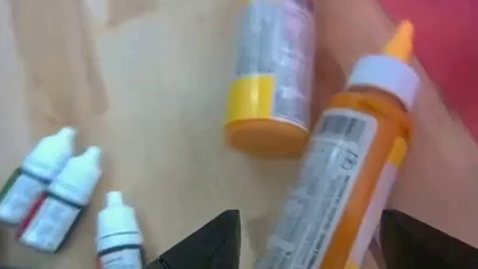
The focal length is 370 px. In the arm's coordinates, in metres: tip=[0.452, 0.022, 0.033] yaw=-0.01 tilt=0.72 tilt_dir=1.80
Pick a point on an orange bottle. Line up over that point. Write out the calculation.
Orange bottle: at (335, 202)
Going straight down, the gripper lands at: (322, 234)
Error right in the picture ~ 0.005 m
Error up in the picture ~ 0.010 m
Picture right, in the arm's axes = (cos(yaw), sin(yaw)) = (cos(-0.01), sin(-0.01)) = (1.000, -0.010)
Picture up, in the arm's axes = (-sin(yaw), cos(yaw)) = (0.010, 1.000)
Move = error right * picture right + error up * picture up = 0.005 * (1.000, -0.010) + 0.010 * (0.010, 1.000) = (0.005, 0.010) m
New position = tip + move = (0.452, 0.022) + (0.005, 0.010) = (0.457, 0.032) m
Distance to move = sqrt(0.005**2 + 0.010**2) = 0.011 m
Lined up before moving (within 0.02 m)? 0.011 < 0.02, so yes
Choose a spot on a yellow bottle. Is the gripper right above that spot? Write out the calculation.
Yellow bottle: at (270, 60)
Going straight down, the gripper lands at: (322, 234)
Error right in the picture ~ -0.018 m
Error up in the picture ~ 0.066 m
Picture right, in the arm's axes = (cos(yaw), sin(yaw)) = (cos(-0.01), sin(-0.01)) = (1.000, -0.010)
Picture up, in the arm's axes = (-sin(yaw), cos(yaw)) = (0.010, 1.000)
Move = error right * picture right + error up * picture up = -0.018 * (1.000, -0.010) + 0.066 * (0.010, 1.000) = (-0.017, 0.066) m
New position = tip + move = (0.452, 0.022) + (-0.017, 0.066) = (0.435, 0.088) m
Distance to move = sqrt((-0.017)**2 + 0.066**2) = 0.068 m
Lined up (within 0.02 m)? 0.068 >= 0.02, so no
